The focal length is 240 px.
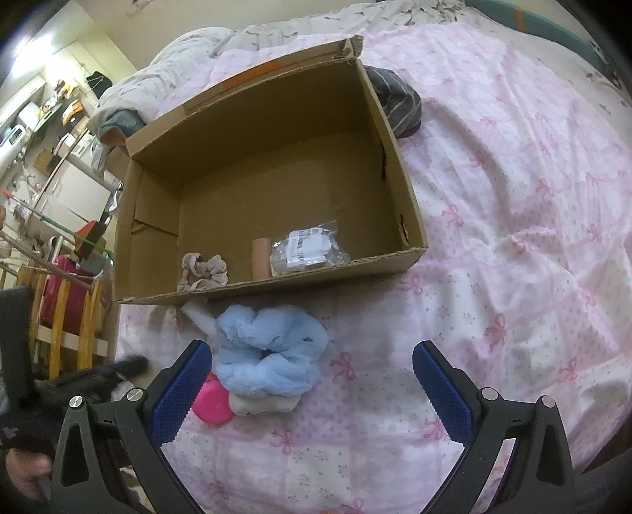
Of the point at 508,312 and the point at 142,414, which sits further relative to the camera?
the point at 508,312

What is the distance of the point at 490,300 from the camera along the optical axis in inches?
6.00

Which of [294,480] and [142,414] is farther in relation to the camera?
[294,480]

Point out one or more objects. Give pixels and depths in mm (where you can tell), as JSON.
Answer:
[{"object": "blue scrunchie", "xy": [272, 356], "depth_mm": 166}, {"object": "grey quilt", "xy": [158, 79]}, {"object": "beige scrunchie", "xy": [204, 270], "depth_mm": 261}, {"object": "tan roll", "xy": [261, 257], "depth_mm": 243}, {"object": "dark striped cloth", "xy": [395, 99], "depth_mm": 219}, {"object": "box", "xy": [275, 118], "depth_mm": 219}]

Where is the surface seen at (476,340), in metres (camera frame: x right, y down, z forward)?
(0.120, 0.049, 0.146)

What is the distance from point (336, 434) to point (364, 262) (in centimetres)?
13.9

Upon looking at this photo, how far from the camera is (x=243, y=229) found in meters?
0.265

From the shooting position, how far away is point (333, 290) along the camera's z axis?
20.8 centimetres

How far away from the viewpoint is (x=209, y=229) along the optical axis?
281 mm

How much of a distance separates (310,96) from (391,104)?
103mm

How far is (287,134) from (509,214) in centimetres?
25.8

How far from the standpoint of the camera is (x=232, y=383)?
0.535ft

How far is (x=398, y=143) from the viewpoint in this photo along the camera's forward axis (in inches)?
10.49

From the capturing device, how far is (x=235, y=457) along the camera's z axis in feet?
0.551

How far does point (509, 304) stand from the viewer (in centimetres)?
14.3

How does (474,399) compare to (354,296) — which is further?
(354,296)

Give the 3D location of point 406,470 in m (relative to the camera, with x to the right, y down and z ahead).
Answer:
(0.070, 0.148, 0.129)

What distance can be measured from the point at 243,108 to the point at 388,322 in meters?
0.241
